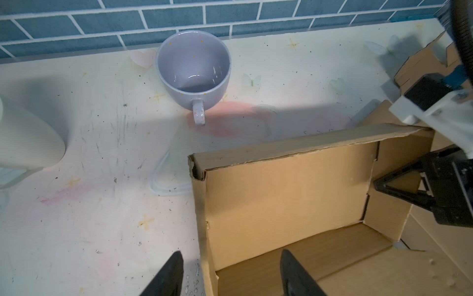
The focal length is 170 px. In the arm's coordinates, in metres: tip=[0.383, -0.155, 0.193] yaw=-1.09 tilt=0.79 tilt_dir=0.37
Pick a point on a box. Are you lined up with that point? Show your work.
Box: pixel (289, 194)
Going straight down, the gripper lands at: (217, 237)
Error right in the image ≈ 0.097 m
Error up in the image ≈ 0.049 m
Image right, in the arm's axes = (cos(yaw), sin(yaw)) = (cos(-1.09), sin(-1.09)) = (0.462, -0.887)
Image up, in the arm's axes = (-sin(yaw), cos(yaw)) = (0.887, 0.462)
Move = error right × image right + error up × image up = 0.097 × (0.462, -0.887) + 0.049 × (0.887, 0.462) = (0.088, -0.063) m
Target = tip + move = (0.383, -0.155) + (0.088, -0.063) = (0.471, -0.218) m
Distance to move = √(0.088² + (-0.063)²) = 0.108 m
Lined up (within 0.02 m)? 0.108 ≥ 0.02, so no
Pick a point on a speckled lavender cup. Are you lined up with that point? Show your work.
Speckled lavender cup: pixel (194, 60)
Going straight down, the gripper lands at: (217, 237)
Error right in the image ≈ -0.048 m
Error up in the image ≈ 0.287 m
Image right, in the arm's axes = (cos(yaw), sin(yaw)) = (cos(-1.09), sin(-1.09)) = (0.462, -0.887)
Image up, in the arm's axes = (-sin(yaw), cos(yaw)) = (0.887, 0.462)
Move = error right × image right + error up × image up = -0.048 × (0.462, -0.887) + 0.287 × (0.887, 0.462) = (0.232, 0.175) m
Target = tip + move = (0.383, -0.155) + (0.232, 0.175) = (0.615, 0.020) m
Distance to move = √(0.232² + 0.175²) = 0.291 m
Lined up (within 0.02 m)? 0.291 ≥ 0.02, so no
